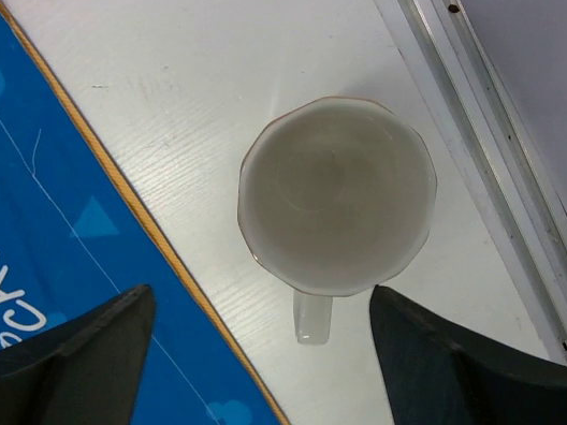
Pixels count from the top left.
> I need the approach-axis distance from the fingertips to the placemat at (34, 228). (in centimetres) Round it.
11 cm
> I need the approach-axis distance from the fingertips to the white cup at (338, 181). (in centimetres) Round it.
12 cm
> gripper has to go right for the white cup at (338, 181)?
Yes
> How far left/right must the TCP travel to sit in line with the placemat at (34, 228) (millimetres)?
Left 155 mm
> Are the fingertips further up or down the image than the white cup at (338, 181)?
Down
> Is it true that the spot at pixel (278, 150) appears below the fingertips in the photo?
No
